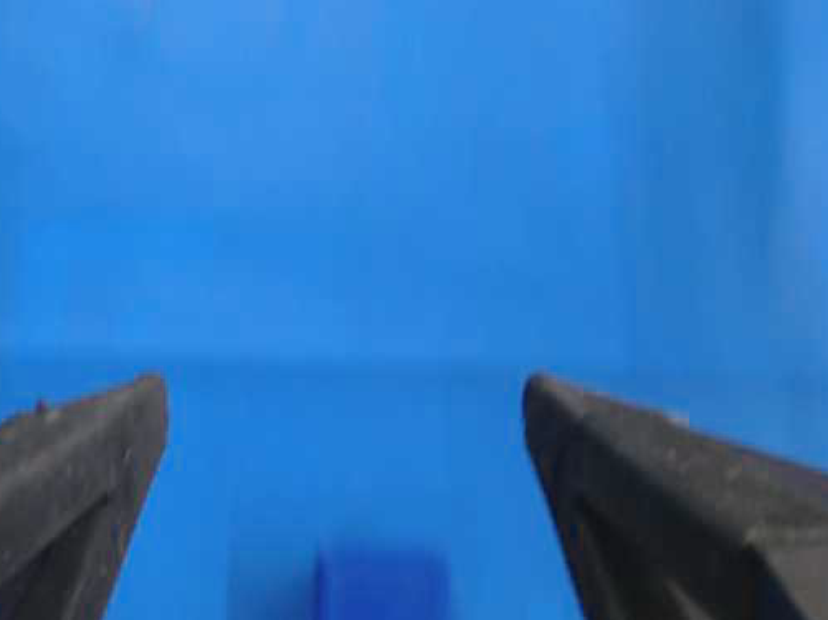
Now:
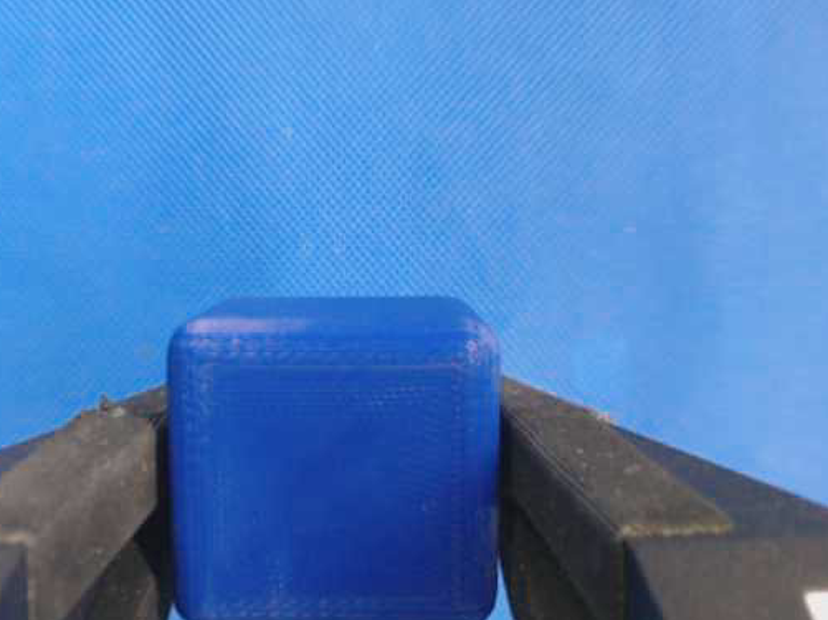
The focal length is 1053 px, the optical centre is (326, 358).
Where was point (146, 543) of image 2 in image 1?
on the gripper
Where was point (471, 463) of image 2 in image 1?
moved
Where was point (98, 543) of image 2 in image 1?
on the gripper
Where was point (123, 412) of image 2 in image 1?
on the gripper
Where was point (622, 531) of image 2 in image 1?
on the gripper
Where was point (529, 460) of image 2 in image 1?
on the gripper
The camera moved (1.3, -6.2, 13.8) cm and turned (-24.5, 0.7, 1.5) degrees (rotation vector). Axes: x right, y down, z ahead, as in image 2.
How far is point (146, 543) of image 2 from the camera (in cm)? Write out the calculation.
Same point in image 1: it moves with the camera, so can't triangulate
Depth by eye ~ 13.7 cm
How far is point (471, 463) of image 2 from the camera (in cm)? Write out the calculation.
Same point in image 1: it moved, so can't triangulate
Depth by eye ~ 12.1 cm
